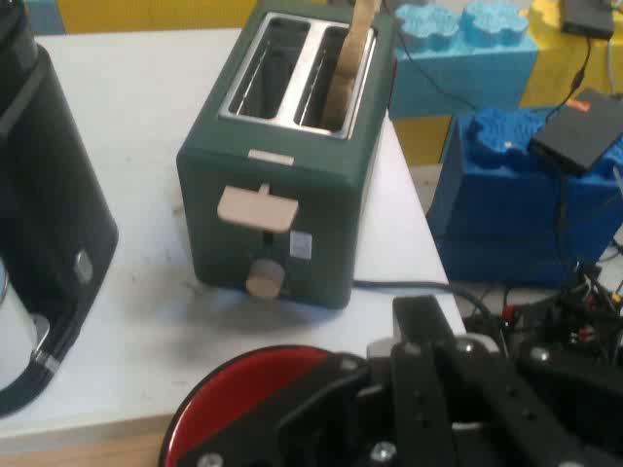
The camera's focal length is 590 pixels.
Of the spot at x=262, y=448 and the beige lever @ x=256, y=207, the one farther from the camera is the beige lever @ x=256, y=207.
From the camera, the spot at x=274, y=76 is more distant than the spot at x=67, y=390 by 79 mm.
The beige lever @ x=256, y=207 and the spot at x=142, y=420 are 183 mm apart.
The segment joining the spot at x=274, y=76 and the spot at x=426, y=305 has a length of 398 mm.
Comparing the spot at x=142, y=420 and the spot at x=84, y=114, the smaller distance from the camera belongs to the spot at x=142, y=420.
